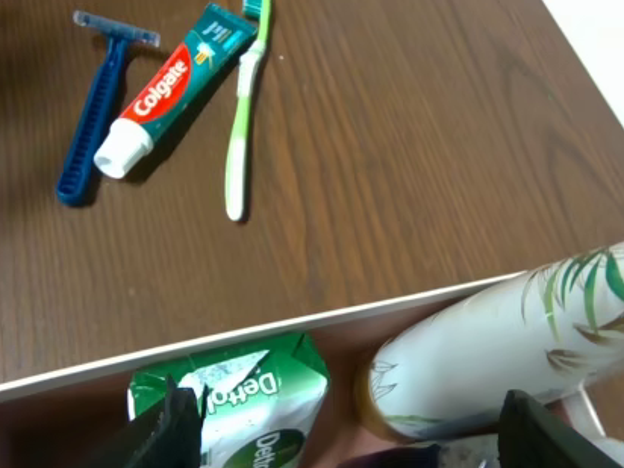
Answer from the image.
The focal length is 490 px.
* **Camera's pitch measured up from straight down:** 32 degrees
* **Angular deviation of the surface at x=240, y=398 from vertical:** 85 degrees
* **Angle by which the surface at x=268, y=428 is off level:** 58 degrees
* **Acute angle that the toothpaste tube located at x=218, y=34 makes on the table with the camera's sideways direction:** 72 degrees
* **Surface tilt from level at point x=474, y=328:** 88 degrees
